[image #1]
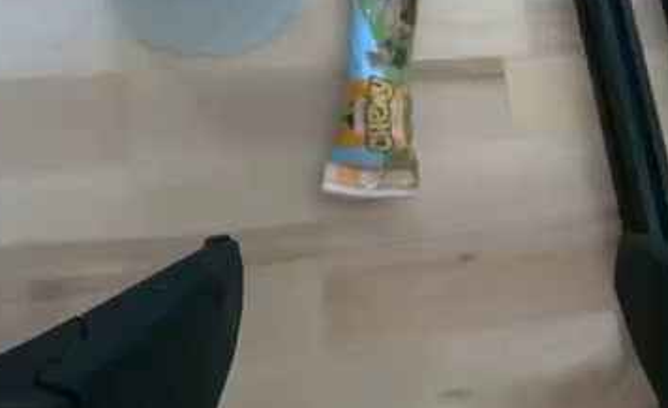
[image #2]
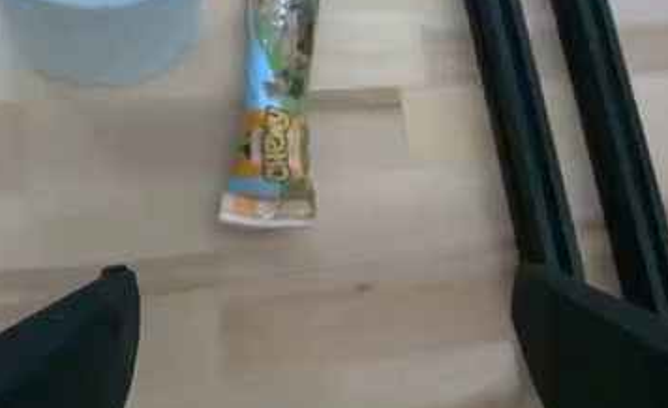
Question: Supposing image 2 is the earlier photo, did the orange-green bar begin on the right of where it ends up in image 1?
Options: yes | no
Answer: no

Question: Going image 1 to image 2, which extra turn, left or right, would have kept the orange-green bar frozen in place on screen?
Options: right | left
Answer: left

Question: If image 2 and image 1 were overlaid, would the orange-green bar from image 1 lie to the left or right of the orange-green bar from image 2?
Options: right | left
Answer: right

